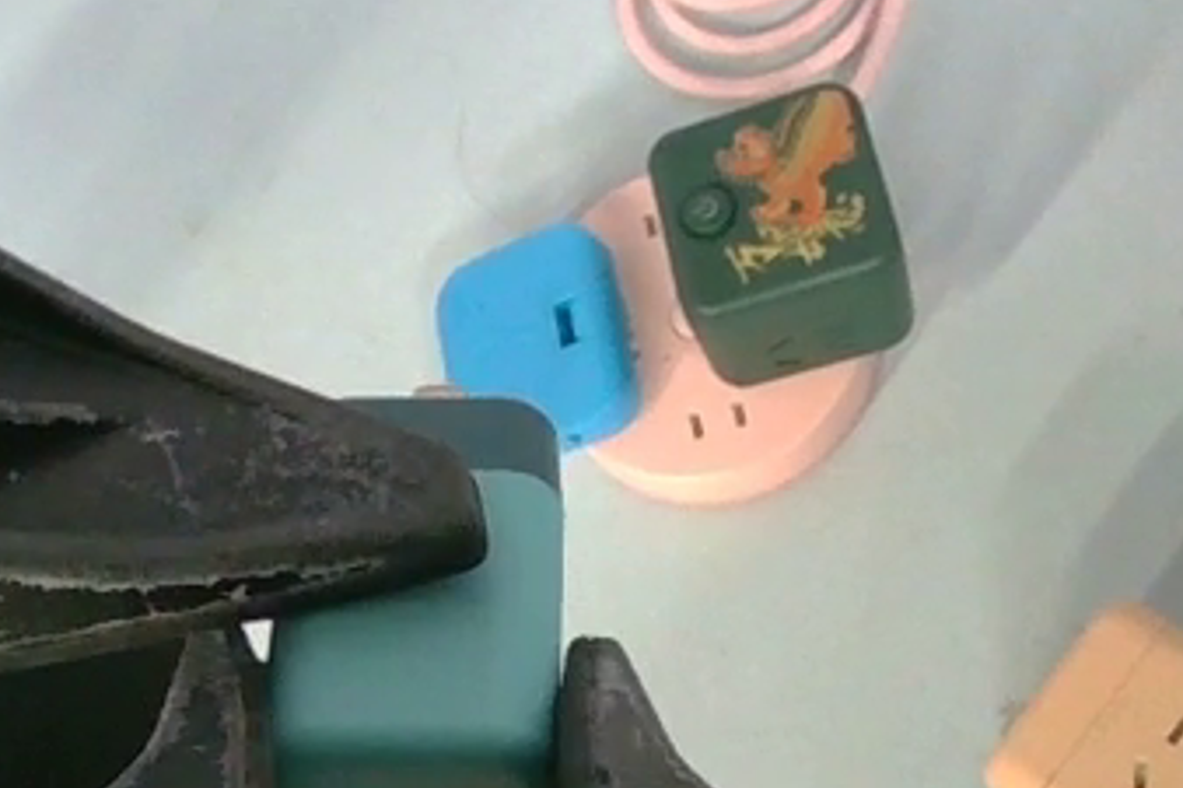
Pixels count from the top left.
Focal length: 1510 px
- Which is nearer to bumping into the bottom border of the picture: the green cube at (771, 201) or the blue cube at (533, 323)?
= the blue cube
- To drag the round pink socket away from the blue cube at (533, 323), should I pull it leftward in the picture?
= no
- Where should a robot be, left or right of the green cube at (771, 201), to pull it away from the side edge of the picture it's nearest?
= left
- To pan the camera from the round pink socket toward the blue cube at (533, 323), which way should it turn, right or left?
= left
